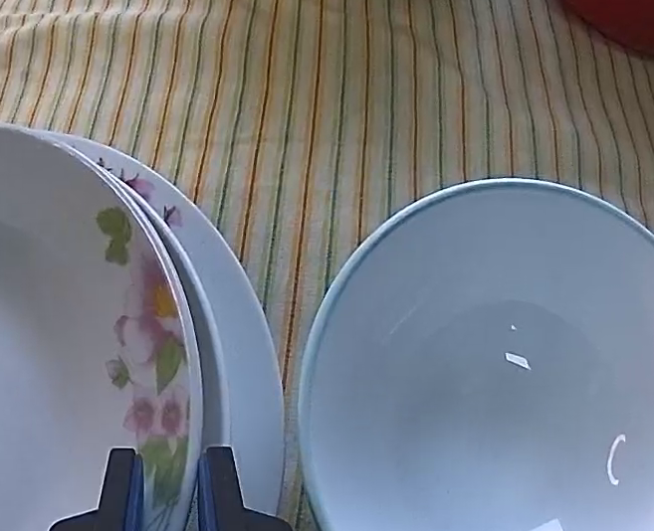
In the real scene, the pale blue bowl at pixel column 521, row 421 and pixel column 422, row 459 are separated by 32 mm, point to point.
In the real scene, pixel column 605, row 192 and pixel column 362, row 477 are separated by 154 mm, point to point.
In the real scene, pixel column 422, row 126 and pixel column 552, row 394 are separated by 108 mm, point to point.
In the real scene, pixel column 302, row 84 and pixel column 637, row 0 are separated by 144 mm, point to point.
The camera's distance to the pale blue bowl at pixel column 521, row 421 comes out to 158 mm.
